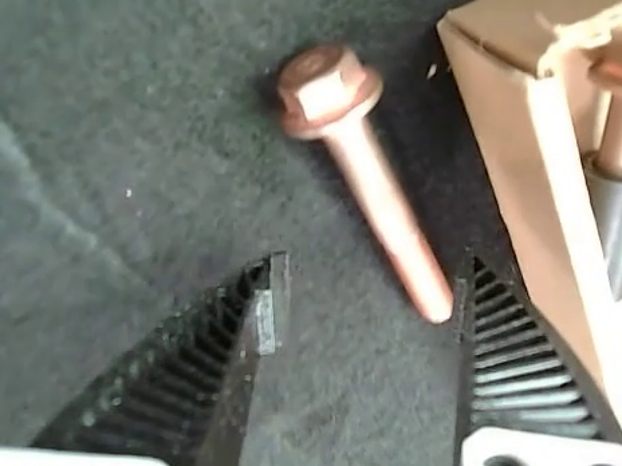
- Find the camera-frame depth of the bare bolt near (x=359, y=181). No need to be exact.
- ~14 centimeters
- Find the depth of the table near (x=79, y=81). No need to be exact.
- ~12 centimeters
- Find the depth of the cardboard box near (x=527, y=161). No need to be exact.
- ~12 centimeters
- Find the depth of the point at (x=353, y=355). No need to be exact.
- ~18 centimeters
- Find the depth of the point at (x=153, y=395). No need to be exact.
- ~9 centimeters
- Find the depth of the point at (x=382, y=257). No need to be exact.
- ~16 centimeters
